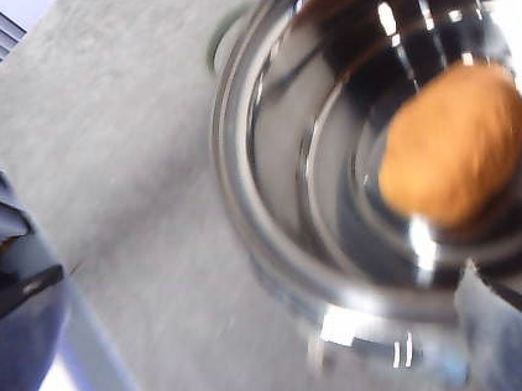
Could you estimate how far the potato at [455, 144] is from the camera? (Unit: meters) 0.276m.
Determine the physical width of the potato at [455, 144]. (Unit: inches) 3.5in.
